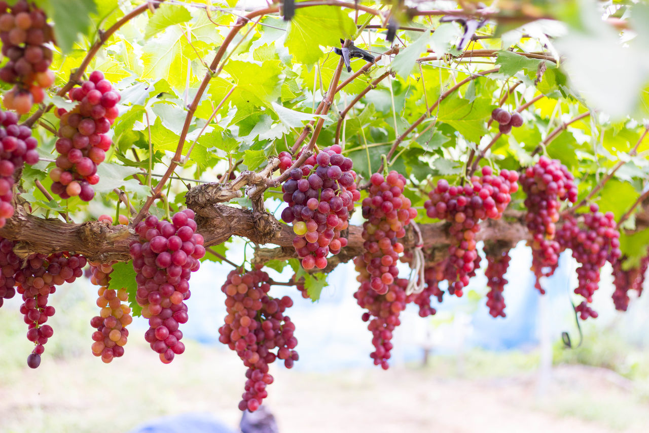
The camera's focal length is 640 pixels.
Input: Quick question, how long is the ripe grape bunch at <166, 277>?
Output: It comes to about 19.8cm.
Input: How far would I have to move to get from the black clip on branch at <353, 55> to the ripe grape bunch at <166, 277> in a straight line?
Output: It's about 41.0cm.
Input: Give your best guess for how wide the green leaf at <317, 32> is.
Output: 9.5cm or so.
